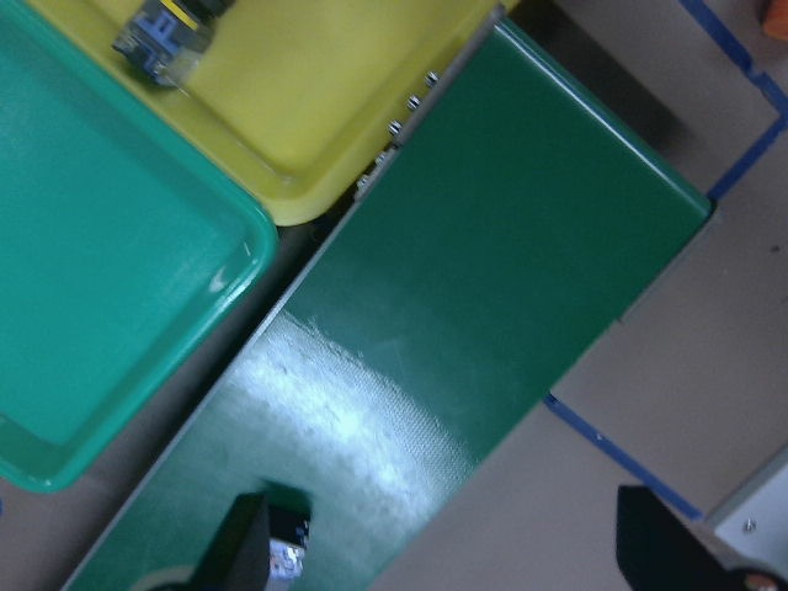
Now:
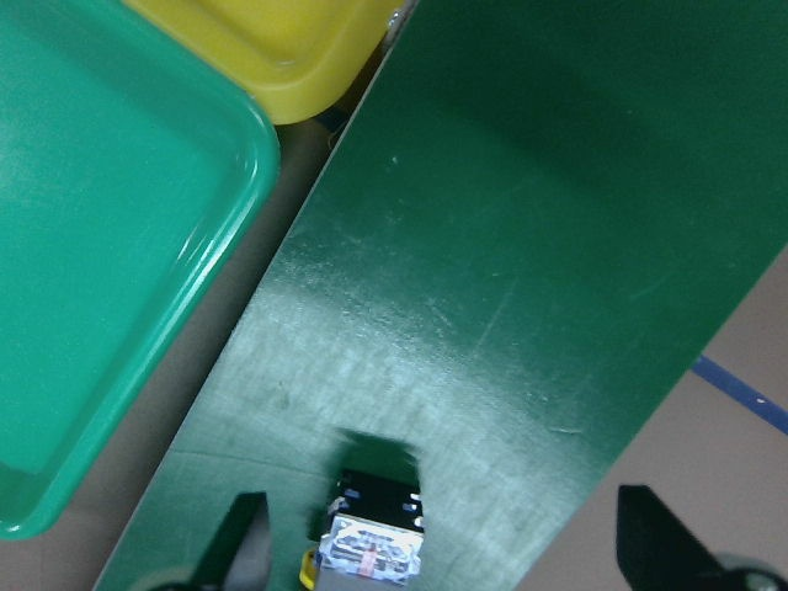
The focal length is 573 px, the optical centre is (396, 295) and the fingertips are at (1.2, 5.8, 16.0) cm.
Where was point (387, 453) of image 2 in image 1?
[294, 492]
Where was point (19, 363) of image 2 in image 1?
[60, 362]
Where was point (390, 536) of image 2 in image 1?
[284, 548]
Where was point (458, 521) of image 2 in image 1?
[334, 542]
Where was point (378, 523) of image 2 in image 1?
[278, 539]
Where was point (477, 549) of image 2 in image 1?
[344, 561]
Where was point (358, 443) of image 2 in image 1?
[272, 488]
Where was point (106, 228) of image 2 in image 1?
[144, 274]
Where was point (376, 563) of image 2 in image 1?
[274, 566]
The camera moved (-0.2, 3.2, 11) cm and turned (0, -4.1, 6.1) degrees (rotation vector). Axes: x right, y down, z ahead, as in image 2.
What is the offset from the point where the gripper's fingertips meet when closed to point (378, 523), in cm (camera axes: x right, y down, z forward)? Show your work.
Match in image 1: (278, 539)
Lens distortion: too large to triangulate
Depth by eye ≈ 20.5 cm
Right of the camera = (x - centre x) × depth / focal length = (378 - 396) × 20.5 / 573 = -0.6 cm
Down from the camera = (y - centre y) × depth / focal length = (523 - 295) × 20.5 / 573 = 8.2 cm
Offset = (right, down, depth) - fingertips = (-0.6, 8.2, 20.5) - (1.2, 5.8, 16.0) = (-1.8, 2.4, 4.5) cm
Between the fingers? no
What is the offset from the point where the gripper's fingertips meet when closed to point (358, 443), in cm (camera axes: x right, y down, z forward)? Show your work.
Match in image 1: (272, 488)
Lens distortion: too large to triangulate
Depth by eye ≈ 21.7 cm
Right of the camera = (x - centre x) × depth / focal length = (358 - 396) × 21.7 / 573 = -1.4 cm
Down from the camera = (y - centre y) × depth / focal length = (443 - 295) × 21.7 / 573 = 5.6 cm
Offset = (right, down, depth) - fingertips = (-1.4, 5.6, 21.7) - (1.2, 5.8, 16.0) = (-2.6, -0.2, 5.7) cm
Between the fingers? no
